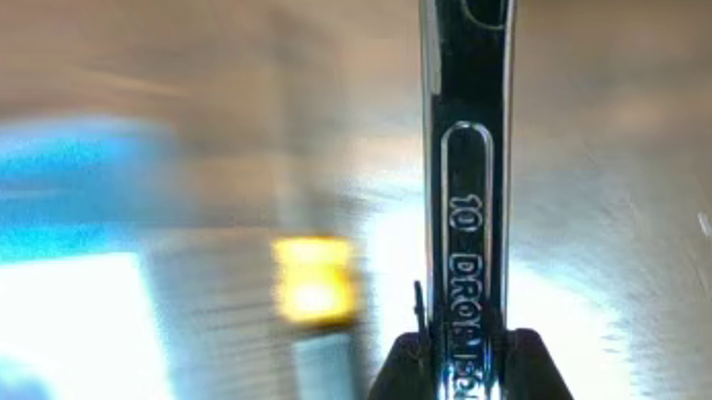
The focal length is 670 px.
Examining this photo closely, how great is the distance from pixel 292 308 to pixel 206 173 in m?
0.049

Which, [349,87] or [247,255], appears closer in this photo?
[349,87]

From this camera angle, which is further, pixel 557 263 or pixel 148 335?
pixel 148 335

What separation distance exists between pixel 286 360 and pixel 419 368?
0.473ft

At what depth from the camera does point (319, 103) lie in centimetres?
19.1

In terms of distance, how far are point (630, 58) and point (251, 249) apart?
4.90 inches

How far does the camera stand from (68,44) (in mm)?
209

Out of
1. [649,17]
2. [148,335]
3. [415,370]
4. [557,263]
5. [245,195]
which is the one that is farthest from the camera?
[148,335]

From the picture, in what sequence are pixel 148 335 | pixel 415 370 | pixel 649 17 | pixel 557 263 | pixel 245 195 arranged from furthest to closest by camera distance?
pixel 148 335, pixel 245 195, pixel 557 263, pixel 649 17, pixel 415 370

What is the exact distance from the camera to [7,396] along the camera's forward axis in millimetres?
258

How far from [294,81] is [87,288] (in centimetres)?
10.2

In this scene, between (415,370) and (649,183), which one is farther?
(649,183)

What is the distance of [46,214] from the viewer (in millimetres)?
230

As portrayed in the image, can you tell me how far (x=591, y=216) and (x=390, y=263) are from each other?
60 mm

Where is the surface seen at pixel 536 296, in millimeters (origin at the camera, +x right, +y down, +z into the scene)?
(52, 28, 189)

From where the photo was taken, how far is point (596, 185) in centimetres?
17.5

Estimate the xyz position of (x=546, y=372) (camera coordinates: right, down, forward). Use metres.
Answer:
(0.023, 0.020, 0.078)

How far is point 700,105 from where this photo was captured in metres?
0.160

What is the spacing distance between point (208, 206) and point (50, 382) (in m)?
0.093

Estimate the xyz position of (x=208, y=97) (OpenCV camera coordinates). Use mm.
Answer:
(-42, -30, 201)

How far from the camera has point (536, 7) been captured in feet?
0.542

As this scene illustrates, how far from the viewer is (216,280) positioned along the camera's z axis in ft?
0.719

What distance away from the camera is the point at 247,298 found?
0.218 metres
